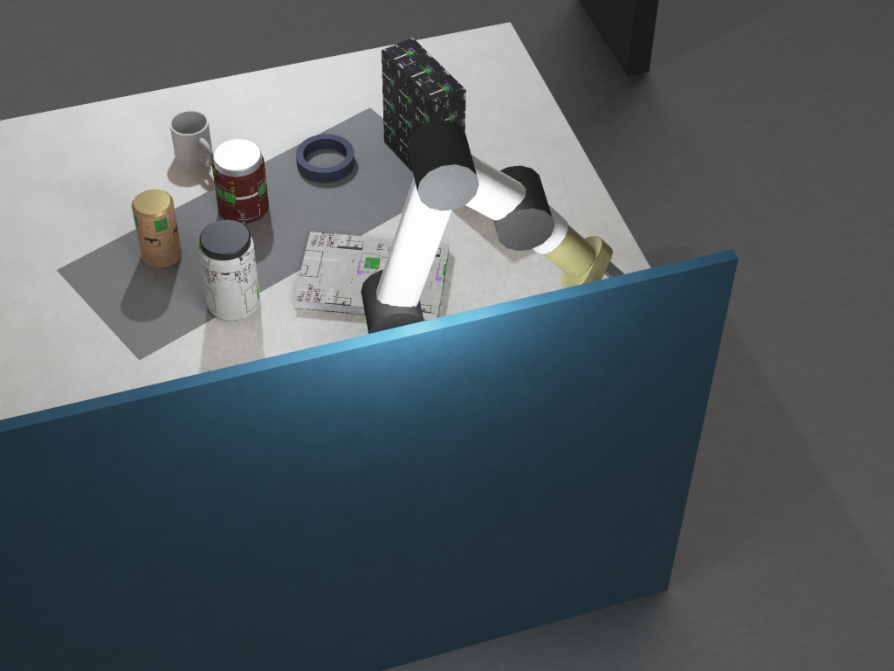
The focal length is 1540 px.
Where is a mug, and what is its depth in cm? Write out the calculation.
Pixel: (191, 140)
Edge pixels: (187, 110), (195, 169)
Apparent span = sqrt((195 - 187)^2 + (169 - 110)^2) = 60 px
Physical span: about 10.3 cm
Depth = focal length * physical span / apparent span = 1540 * 10.3 / 60 = 264.4 cm
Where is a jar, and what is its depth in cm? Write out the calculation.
Pixel: (229, 270)
Edge pixels: (222, 220), (236, 318)
Apparent span = sqrt((236 - 222)^2 + (318 - 220)^2) = 99 px
Physical span: about 16.1 cm
Depth = focal length * physical span / apparent span = 1540 * 16.1 / 99 = 250.4 cm
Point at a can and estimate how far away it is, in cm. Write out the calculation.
Pixel: (156, 228)
Edge pixels: (150, 189), (163, 268)
Apparent span = sqrt((163 - 150)^2 + (268 - 189)^2) = 80 px
Physical span: about 13.2 cm
Depth = focal length * physical span / apparent span = 1540 * 13.2 / 80 = 254.1 cm
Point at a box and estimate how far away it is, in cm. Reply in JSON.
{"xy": [416, 94], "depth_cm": 253.3}
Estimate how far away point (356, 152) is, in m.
2.714
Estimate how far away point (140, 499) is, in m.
2.181
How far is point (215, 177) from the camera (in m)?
2.534
